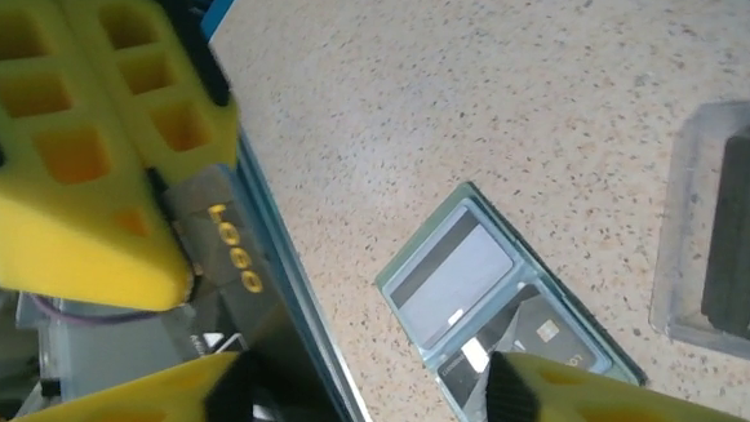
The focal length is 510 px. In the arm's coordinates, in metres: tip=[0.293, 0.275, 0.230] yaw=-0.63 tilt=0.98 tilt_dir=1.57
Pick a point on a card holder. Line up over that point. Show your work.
Card holder: at (457, 269)
Spot straight below the gripper: (369, 377)
Gap right in the picture ≈ -0.110 m (as if seen from straight overhead; perspective puts the point's pixel right of the landing spot)
Gap up in the picture ≈ 0.049 m
Picture right, in the arm's axes = (cos(yaw), sin(yaw)) = (cos(-0.63), sin(-0.63)) = (0.808, -0.589)
Picture up, in the arm's axes = (-sin(yaw), cos(yaw)) = (0.589, 0.808)
Move = gap right × picture right + gap up × picture up = -0.110 × (0.808, -0.589) + 0.049 × (0.589, 0.808) = (-0.060, 0.104) m
Goal = tip + move = (0.293, 0.275) + (-0.060, 0.104) = (0.233, 0.379) m
Distance to move = √((-0.060)² + 0.104²) = 0.120 m
Lined up before moving (within 0.02 m)? 0.120 ≥ 0.02, so no
